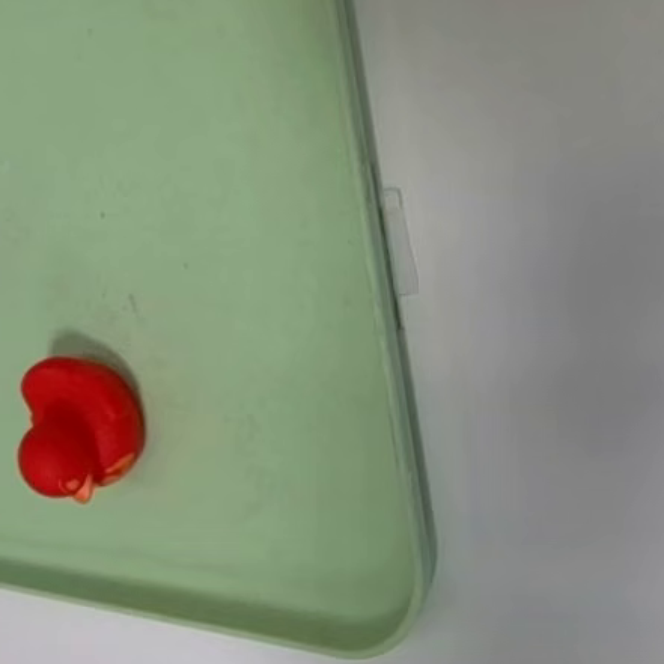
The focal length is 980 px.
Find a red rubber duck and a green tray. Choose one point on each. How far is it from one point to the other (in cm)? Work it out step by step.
Red rubber duck: at (82, 444), depth ≈ 33.4 cm
Green tray: at (62, 65), depth ≈ 34.7 cm
Difference across the image ≈ 13.3 cm
Depth difference = 34.7 - 33.4 = 1.3 cm
Total distance = √(difference across the image² + depth difference²) = √(13.3² + 1.3²) = 13.4 cm
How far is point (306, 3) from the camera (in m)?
0.281
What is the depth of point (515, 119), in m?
0.251
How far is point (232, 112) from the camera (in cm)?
30.4
